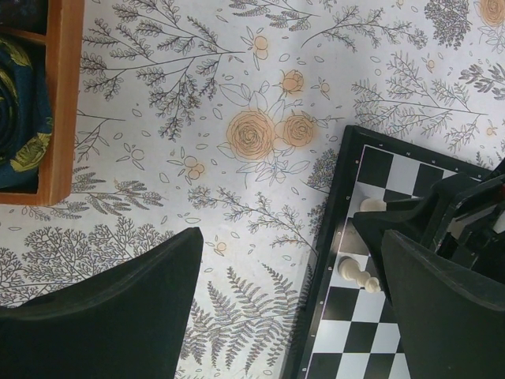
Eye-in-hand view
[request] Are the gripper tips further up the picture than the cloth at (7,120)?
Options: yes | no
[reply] no
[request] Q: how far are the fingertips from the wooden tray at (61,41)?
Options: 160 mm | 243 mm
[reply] 160 mm
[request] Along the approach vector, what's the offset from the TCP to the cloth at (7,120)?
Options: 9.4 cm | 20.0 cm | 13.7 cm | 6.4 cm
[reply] 6.4 cm
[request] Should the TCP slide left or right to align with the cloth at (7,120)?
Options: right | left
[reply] left
